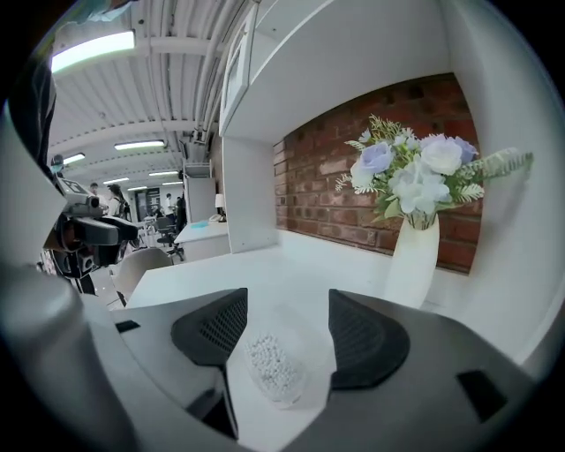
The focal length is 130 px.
Could you estimate how far the spot at pixel 406,246 is from the camera? Round it.

16 centimetres

Depth reading at the brick wall at 318,190? Round it.

52 centimetres

Along the viewing direction, how far away is the spot at pixel 240,110? Round it.

33 centimetres

